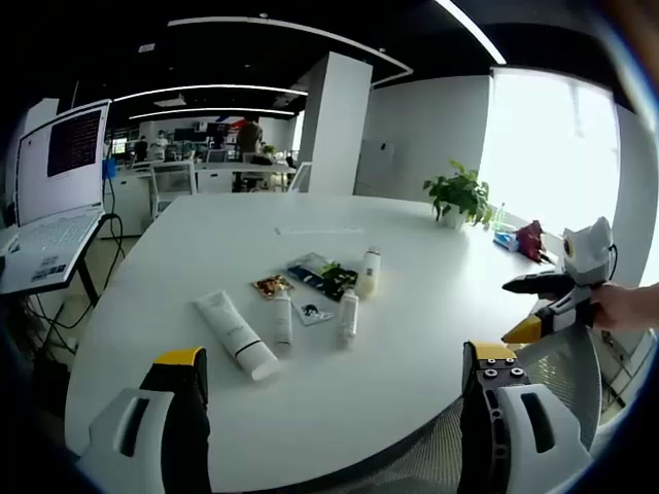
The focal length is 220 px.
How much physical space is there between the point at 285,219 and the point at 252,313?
0.482 metres

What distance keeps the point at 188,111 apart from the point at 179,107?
34.3 centimetres

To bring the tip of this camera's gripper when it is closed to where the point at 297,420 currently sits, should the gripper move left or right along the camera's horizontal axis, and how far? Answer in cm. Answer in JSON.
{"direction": "left", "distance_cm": 3.7}

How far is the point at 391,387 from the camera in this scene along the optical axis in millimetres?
228

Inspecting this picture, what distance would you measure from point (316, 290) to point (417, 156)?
309.1 centimetres

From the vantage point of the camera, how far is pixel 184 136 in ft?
12.523

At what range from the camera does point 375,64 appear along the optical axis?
8.505ft

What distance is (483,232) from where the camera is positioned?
1.148 m

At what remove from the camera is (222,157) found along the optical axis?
3546 mm

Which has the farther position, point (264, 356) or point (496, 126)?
point (496, 126)

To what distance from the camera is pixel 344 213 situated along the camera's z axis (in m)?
0.952

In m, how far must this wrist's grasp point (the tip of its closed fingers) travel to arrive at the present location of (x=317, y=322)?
0.213

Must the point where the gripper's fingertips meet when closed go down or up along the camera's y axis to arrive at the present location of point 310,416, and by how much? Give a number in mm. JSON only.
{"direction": "down", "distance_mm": 133}

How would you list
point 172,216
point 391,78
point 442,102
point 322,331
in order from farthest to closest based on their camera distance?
1. point 391,78
2. point 442,102
3. point 172,216
4. point 322,331

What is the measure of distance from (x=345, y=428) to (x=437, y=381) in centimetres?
14.4

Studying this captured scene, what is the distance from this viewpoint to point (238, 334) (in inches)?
9.51

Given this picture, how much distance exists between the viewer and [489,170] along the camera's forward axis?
197.6 cm

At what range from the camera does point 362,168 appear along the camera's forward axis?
3.796 metres

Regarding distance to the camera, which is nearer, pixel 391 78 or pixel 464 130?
pixel 464 130

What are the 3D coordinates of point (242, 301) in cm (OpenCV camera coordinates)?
(-15.6, 9.3, 34.2)

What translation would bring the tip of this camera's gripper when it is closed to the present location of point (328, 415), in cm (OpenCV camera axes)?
(-0.3, 13.4, 6.2)

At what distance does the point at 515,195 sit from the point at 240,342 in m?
2.675

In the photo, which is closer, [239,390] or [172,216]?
[239,390]

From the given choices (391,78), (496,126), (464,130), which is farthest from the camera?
(391,78)

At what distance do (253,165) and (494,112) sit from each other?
3.328m

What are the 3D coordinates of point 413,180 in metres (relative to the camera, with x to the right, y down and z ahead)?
(1.180, -0.982, 2.981)

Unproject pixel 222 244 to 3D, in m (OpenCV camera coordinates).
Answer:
(-0.288, -0.006, 0.515)
